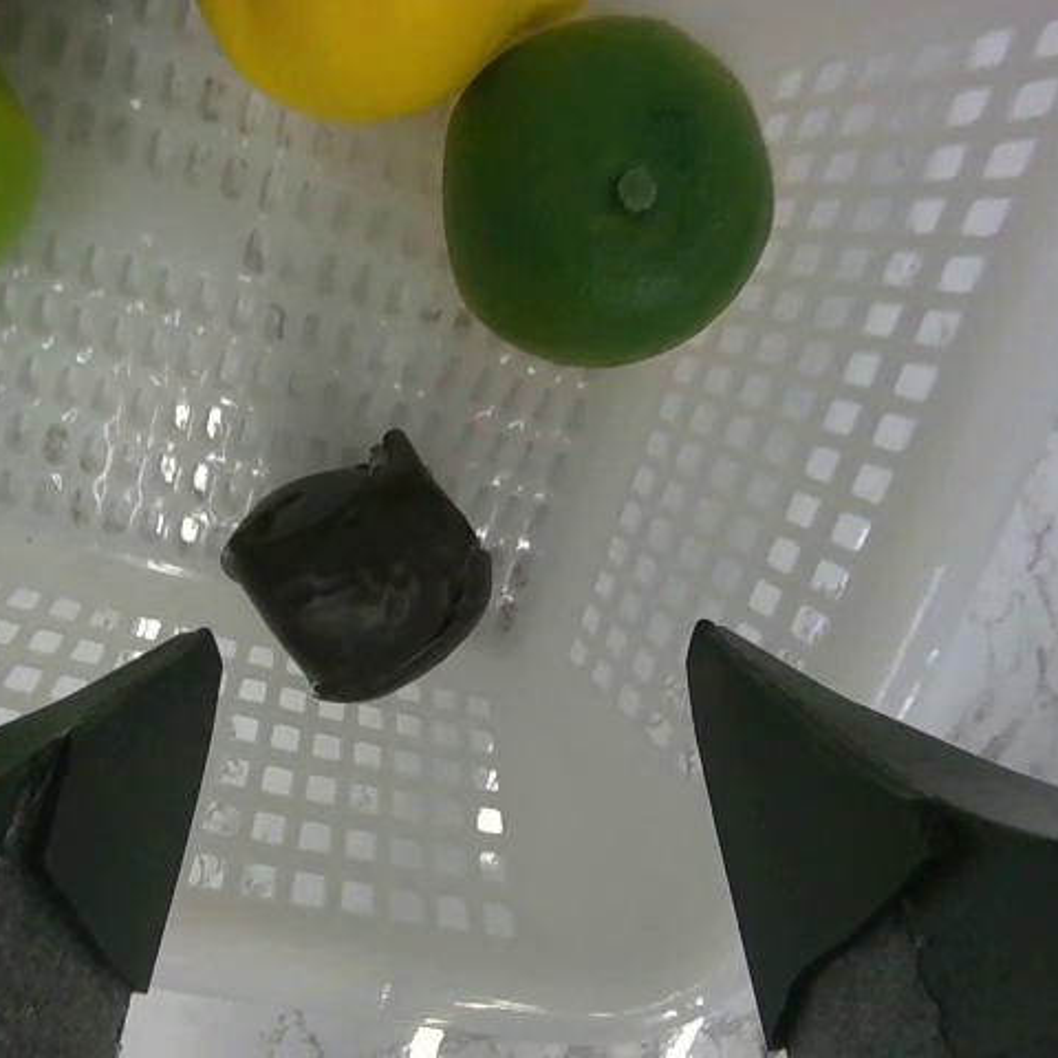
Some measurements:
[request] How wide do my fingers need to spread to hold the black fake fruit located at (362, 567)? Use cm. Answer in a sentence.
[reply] To grasp the black fake fruit located at (362, 567), the gripper must open about 5.1 cm.
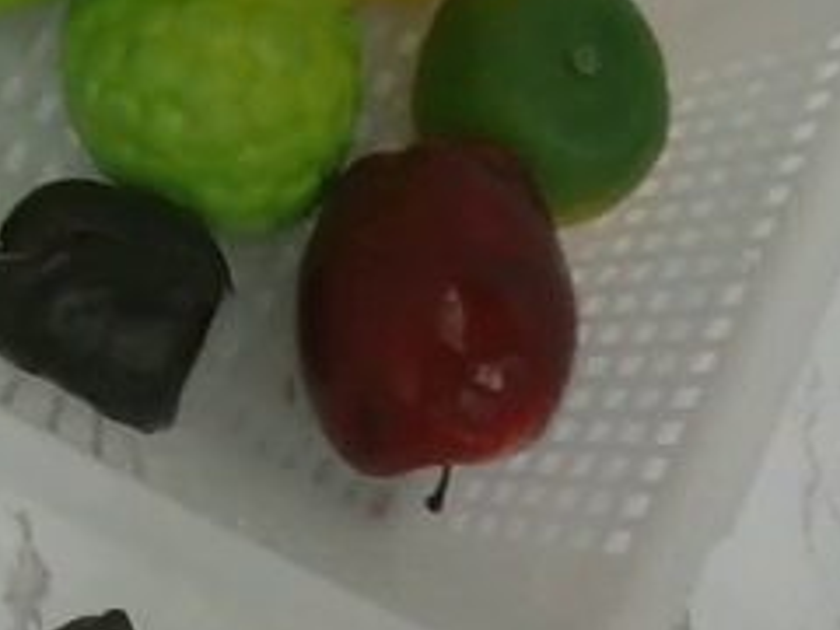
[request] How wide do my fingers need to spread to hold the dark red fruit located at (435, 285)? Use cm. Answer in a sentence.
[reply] To grasp the dark red fruit located at (435, 285), the gripper must open about 6.8 cm.
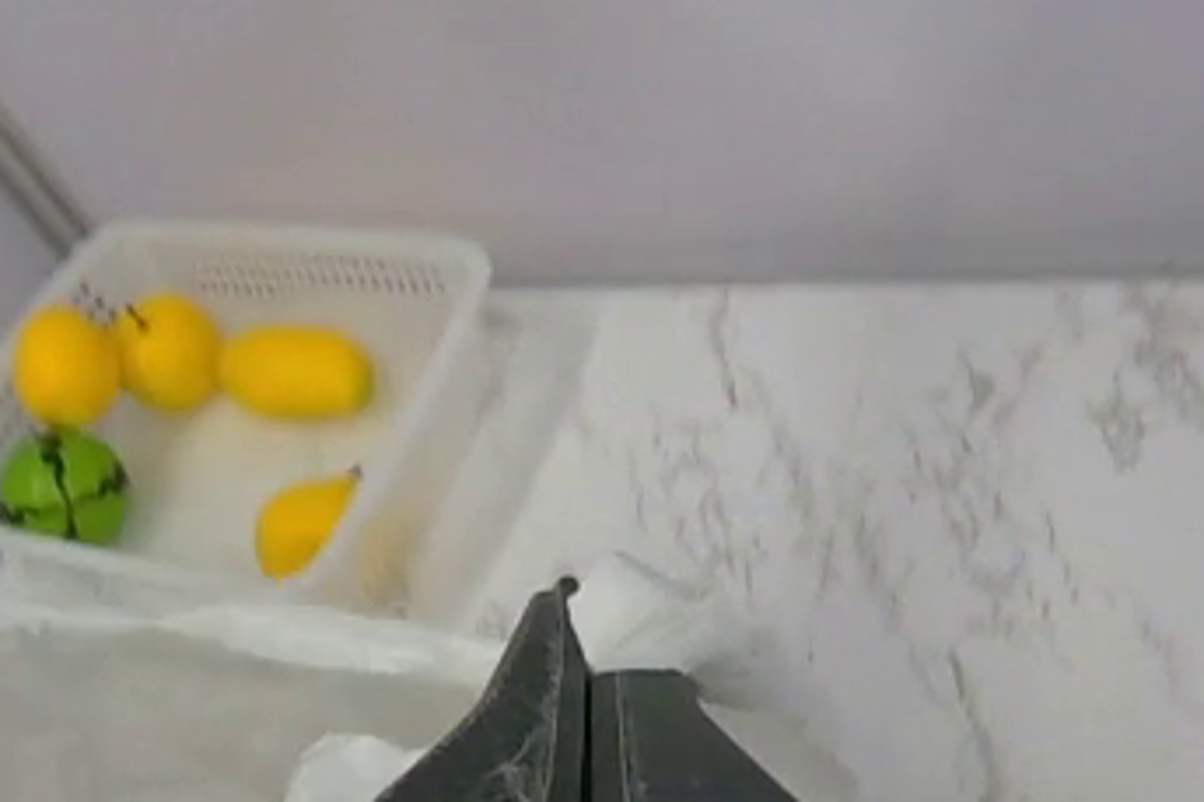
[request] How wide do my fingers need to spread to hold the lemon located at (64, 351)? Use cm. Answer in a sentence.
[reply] To grasp the lemon located at (64, 351), the gripper must open about 6.4 cm.
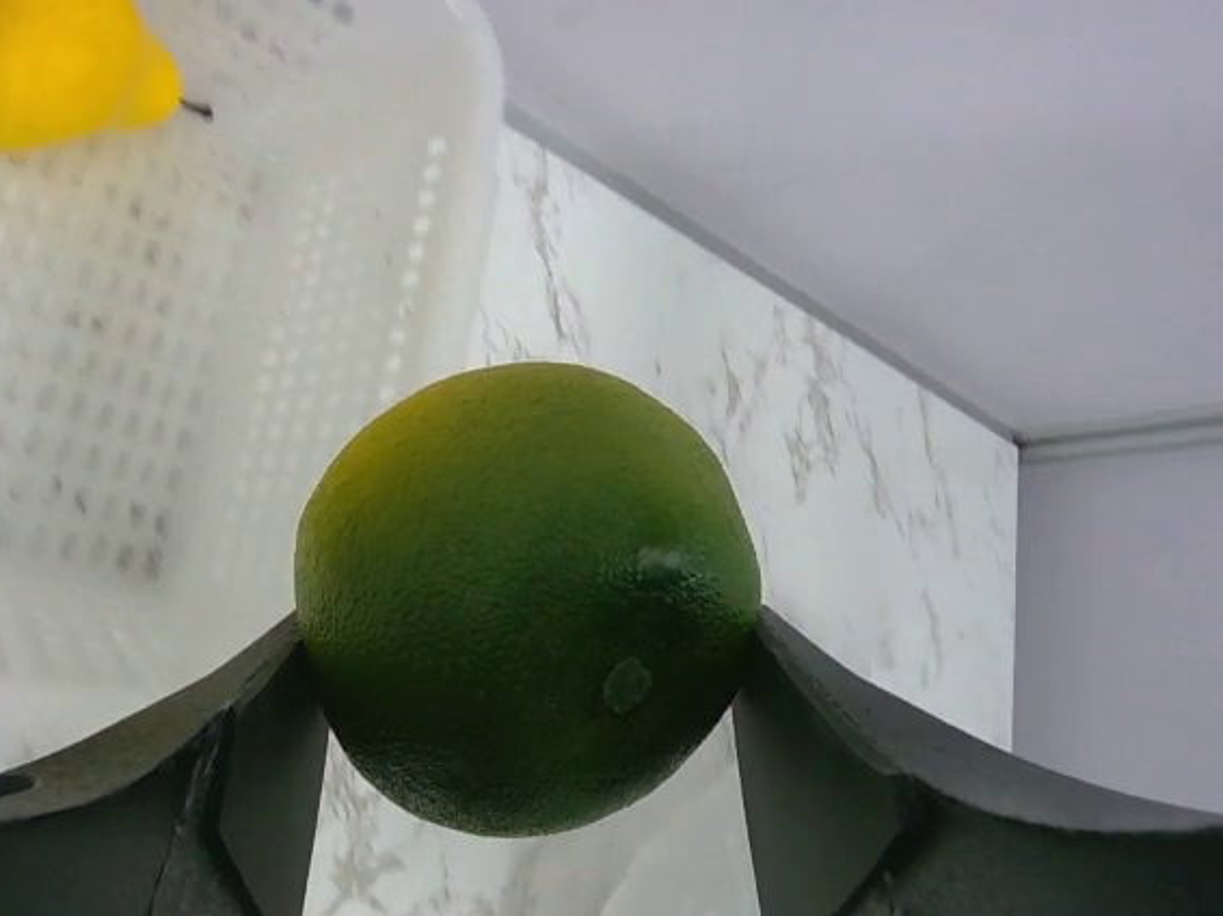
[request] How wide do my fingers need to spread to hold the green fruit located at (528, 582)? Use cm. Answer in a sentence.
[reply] To grasp the green fruit located at (528, 582), the gripper must open about 6.3 cm.
